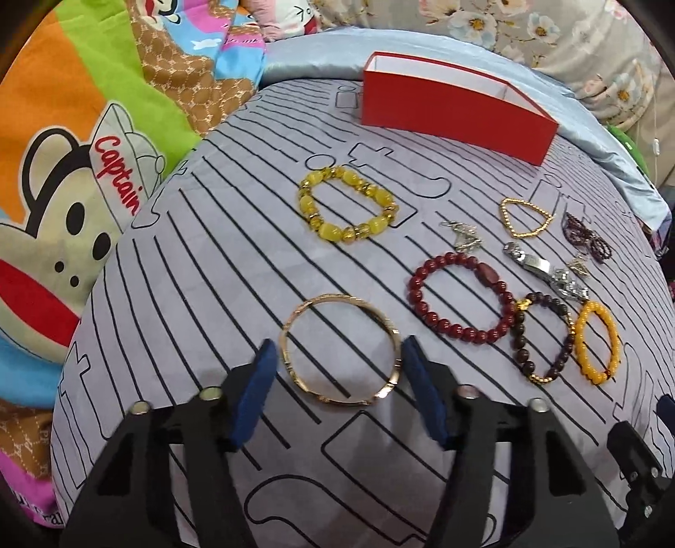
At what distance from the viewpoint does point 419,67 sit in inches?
11.61

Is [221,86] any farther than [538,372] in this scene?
Yes

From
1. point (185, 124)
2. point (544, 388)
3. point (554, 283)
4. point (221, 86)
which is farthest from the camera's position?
point (221, 86)

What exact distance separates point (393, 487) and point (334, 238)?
0.140 meters

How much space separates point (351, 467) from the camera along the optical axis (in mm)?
92

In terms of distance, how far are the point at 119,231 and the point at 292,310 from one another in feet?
0.611

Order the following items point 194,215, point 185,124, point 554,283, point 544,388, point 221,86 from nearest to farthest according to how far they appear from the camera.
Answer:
point 544,388
point 554,283
point 194,215
point 185,124
point 221,86

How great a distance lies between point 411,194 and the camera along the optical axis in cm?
18.3

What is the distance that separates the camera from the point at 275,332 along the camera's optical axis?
0.419 ft

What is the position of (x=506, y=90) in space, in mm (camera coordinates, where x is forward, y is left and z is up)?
(276, -275, 300)

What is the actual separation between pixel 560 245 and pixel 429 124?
0.177m

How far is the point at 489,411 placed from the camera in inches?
2.43

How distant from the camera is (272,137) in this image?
0.232 meters

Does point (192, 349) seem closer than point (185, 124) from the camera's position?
Yes

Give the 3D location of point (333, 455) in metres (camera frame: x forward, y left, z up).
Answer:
(0.095, 0.002, -0.080)

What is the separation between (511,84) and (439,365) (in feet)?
1.459

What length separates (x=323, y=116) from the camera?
26.1 cm

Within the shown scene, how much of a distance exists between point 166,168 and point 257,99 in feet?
0.622

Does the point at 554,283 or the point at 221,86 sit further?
the point at 221,86

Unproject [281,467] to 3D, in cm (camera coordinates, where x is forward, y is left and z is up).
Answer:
(9.1, 2.5, -8.7)

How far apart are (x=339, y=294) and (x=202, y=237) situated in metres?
0.103

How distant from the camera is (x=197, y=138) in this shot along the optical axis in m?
0.274

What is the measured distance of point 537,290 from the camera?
0.455ft
